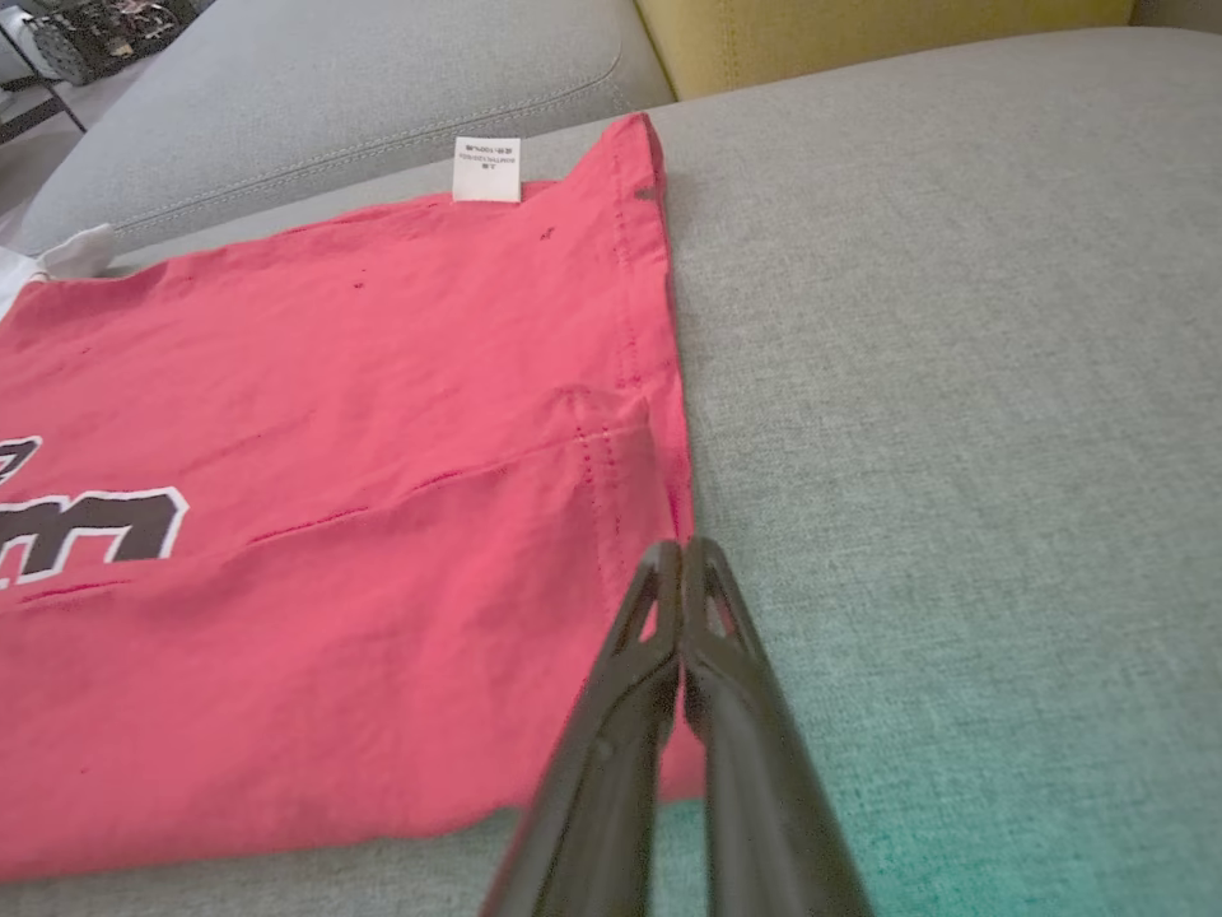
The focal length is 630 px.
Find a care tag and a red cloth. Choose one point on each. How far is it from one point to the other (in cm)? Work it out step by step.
Care tag: at (484, 157), depth ≈ 24.9 cm
Red cloth: at (343, 418), depth ≈ 18.4 cm
Gap in the image plane ≈ 11.6 cm
Depth gap = 24.9 − 18.4 = 6.5 cm
Straight-line distance = √(gap in the image plane² + depth gap²) = √(11.6² + 6.5²) = 13.3 cm
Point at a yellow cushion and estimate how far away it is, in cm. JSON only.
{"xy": [732, 42], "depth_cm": 40.0}
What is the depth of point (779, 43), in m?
0.39
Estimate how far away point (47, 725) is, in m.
0.14
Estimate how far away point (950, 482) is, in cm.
14.6
